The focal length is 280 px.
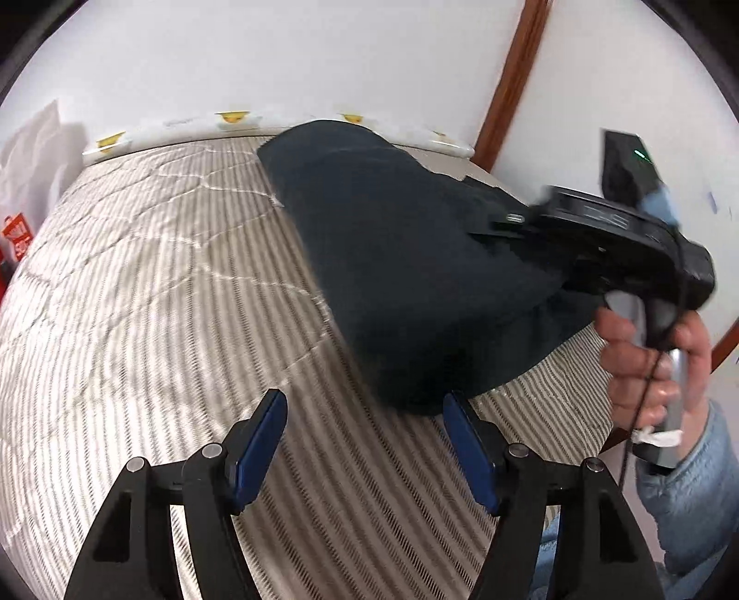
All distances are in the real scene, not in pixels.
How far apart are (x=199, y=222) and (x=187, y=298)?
96mm

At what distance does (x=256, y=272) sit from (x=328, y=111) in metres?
0.493

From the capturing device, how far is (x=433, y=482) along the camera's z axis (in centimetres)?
11.9

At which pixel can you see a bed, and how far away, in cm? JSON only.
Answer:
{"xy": [153, 259], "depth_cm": 17.0}

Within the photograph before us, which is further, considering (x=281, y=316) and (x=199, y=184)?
(x=199, y=184)

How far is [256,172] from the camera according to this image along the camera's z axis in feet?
0.988

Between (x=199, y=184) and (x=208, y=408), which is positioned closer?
(x=208, y=408)

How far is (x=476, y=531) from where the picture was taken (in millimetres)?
102

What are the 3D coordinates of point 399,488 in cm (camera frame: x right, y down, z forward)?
(1.5, 7.8, 11.4)

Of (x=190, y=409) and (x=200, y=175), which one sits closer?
(x=190, y=409)

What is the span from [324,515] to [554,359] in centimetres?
20.9

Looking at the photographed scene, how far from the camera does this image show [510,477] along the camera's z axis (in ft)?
0.204

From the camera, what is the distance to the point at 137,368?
0.116m

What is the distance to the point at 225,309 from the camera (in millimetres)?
158

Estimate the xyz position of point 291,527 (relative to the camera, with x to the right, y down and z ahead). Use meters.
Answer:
(-0.031, 0.087, 0.091)

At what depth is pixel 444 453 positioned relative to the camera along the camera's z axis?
0.130 m

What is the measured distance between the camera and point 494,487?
2.39 inches

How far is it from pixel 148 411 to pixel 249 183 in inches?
10.36
